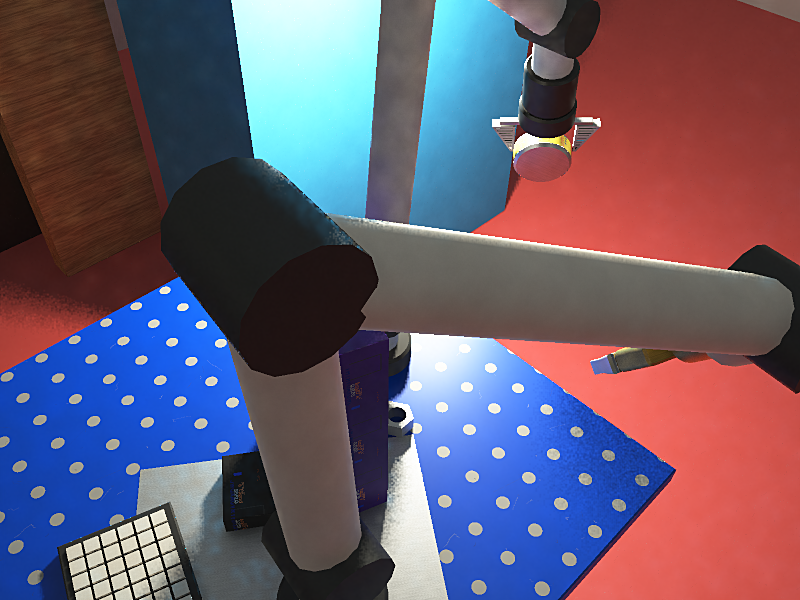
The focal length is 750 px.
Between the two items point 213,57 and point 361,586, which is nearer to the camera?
point 361,586

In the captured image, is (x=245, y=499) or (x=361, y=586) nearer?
(x=361, y=586)

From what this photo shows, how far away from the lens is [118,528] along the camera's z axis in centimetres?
86.3

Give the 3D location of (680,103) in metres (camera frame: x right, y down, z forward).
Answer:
(1.075, -0.753, 2.865)

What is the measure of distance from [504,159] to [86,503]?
5.307 ft

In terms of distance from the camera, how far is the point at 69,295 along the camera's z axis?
82.00 inches

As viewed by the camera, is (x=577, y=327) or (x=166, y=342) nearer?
(x=577, y=327)

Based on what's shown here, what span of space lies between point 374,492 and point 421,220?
4.156ft

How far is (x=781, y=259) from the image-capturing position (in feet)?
2.113

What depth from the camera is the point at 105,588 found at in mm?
813

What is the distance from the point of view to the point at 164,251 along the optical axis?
0.445 meters

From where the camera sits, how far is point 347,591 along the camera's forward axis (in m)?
0.680

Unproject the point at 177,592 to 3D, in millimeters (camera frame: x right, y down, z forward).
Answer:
(-241, 317, 811)

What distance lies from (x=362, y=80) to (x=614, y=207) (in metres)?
1.119

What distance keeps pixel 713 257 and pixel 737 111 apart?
2.951ft

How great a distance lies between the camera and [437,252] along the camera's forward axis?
0.460 m

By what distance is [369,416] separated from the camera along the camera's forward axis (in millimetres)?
773

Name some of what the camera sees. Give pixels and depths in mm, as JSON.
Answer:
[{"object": "nut", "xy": [399, 412], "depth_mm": 994}]
